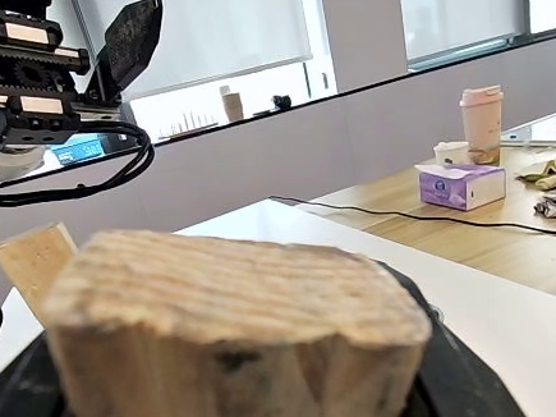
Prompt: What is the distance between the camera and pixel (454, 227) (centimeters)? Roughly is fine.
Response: 72 cm

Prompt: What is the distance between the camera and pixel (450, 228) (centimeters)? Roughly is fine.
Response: 72 cm

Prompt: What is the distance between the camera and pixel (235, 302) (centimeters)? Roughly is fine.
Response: 6 cm

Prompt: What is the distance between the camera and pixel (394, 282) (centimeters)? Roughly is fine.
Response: 7 cm

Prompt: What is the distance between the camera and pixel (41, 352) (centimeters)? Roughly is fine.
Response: 6 cm

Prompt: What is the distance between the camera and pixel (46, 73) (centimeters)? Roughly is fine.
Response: 25 cm

